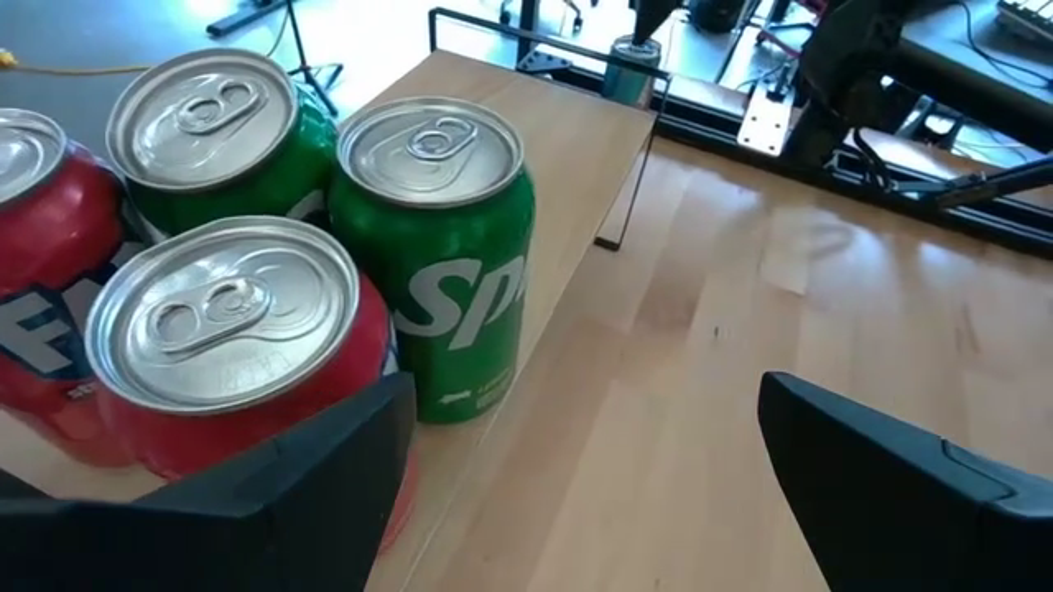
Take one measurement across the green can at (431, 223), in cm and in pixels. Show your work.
Actual size ≈ 12.3 cm
Edges: (431, 97), (431, 421)
Size in pixels = 421 - 97 = 324 px
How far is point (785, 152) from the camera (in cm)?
63.2
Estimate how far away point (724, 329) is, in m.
0.48
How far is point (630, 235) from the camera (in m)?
0.54
